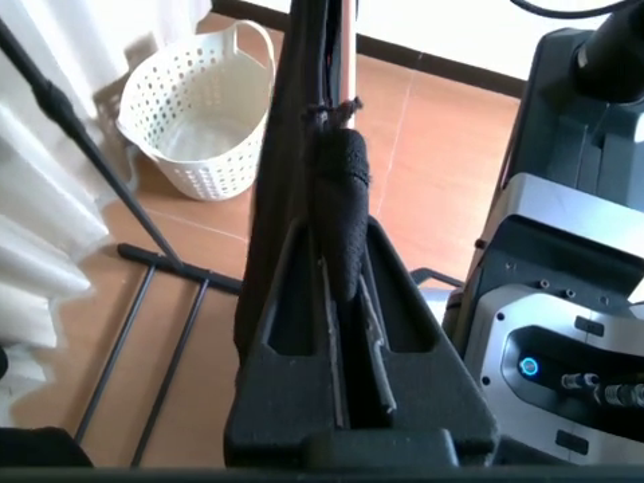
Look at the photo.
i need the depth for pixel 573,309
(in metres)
0.424
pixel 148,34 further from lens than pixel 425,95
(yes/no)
no
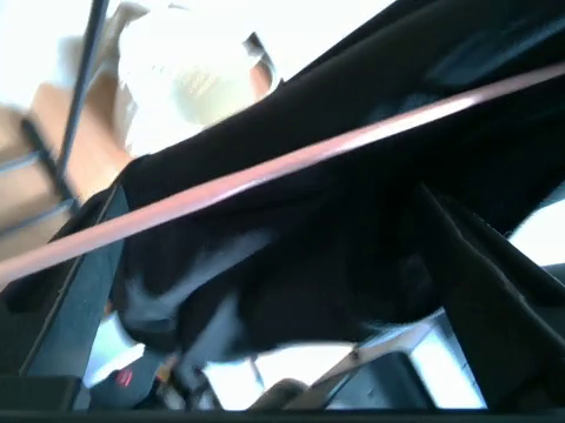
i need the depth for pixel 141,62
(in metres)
1.145
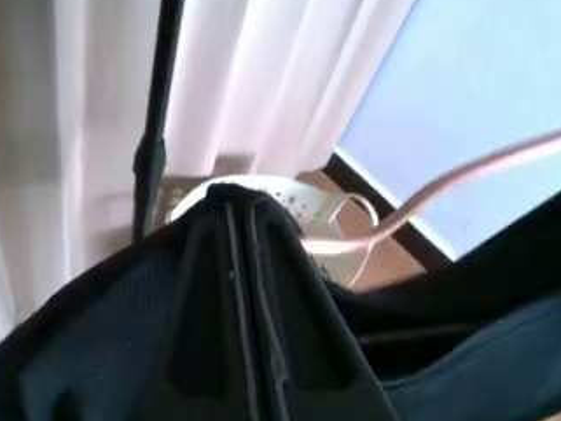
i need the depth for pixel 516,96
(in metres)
1.364
